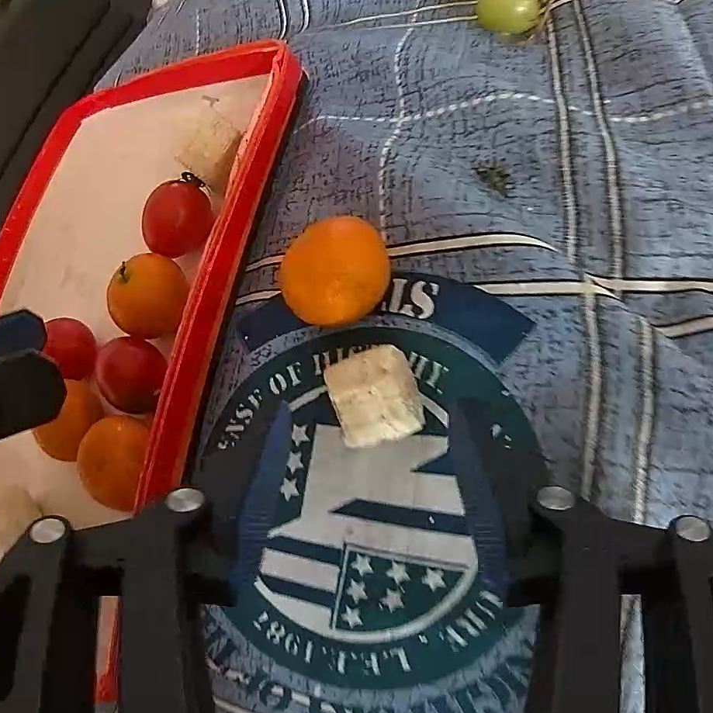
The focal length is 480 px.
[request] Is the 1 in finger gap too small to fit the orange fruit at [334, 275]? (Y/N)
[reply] Y.
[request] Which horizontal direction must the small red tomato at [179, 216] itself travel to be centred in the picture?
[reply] Right.
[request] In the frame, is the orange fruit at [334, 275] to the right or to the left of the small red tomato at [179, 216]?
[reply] Right.
